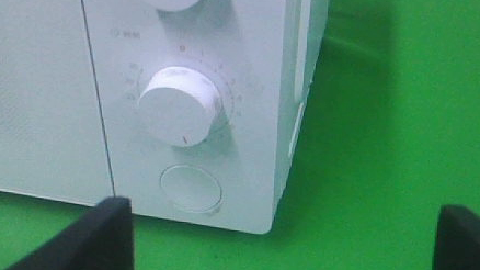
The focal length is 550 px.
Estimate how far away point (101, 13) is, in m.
0.248
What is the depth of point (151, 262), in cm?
31.2
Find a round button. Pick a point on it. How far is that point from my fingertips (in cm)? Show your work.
Where the fingertips would meet: at (291, 238), depth: about 12.0 cm
Round button: at (192, 188), depth: about 30.0 cm
Forward = object depth - fingertip depth = 30.0 - 12.0 = 18.0 cm
Right of the fingertips: about -5.4 cm
Down from the fingertips: about 1.9 cm
Total distance = sqrt(forward^2 + right^2 + down^2) = sqrt(18.0^2 + (-5.4)^2 + 1.9^2) = 18.9 cm
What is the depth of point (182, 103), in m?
0.251
